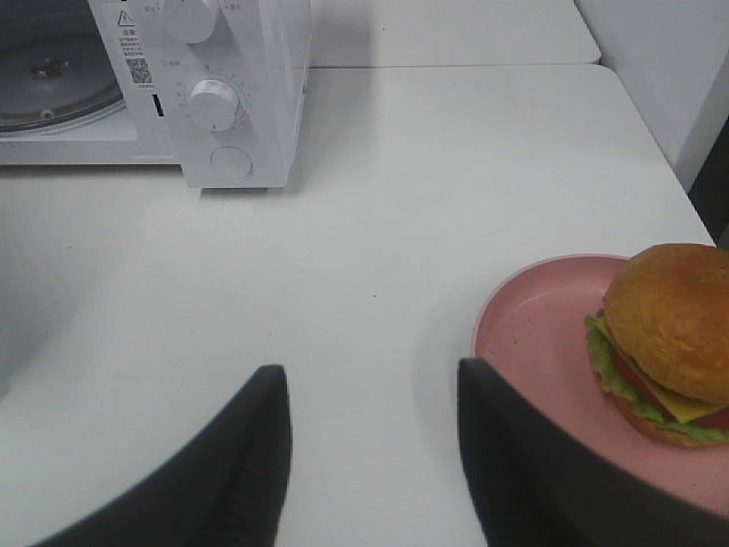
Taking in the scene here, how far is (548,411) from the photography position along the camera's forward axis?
1.228 ft

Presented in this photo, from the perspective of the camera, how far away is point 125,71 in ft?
1.438

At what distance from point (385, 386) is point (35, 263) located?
31.2 centimetres

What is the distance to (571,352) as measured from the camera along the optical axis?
15.88 inches

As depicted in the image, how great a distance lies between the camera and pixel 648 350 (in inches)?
12.81

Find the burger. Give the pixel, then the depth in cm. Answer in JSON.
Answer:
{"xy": [668, 343], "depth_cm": 31.7}

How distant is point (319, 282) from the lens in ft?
1.511

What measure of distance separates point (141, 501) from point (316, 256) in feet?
1.343

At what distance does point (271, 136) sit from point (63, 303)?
8.32 inches

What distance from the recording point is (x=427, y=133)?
0.598m

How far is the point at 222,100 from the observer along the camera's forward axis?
0.434 meters

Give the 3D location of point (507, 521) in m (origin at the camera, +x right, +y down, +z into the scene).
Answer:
(0.021, 0.040, 0.086)

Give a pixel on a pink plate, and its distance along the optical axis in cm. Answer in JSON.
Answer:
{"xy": [534, 326], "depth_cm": 41.8}

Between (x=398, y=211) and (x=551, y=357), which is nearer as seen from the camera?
(x=551, y=357)

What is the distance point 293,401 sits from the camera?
1.271 feet

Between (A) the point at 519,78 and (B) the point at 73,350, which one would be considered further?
(A) the point at 519,78

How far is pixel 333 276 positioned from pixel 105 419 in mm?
191

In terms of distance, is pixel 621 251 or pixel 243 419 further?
pixel 621 251

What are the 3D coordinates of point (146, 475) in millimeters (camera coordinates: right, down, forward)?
(-135, 137, 355)
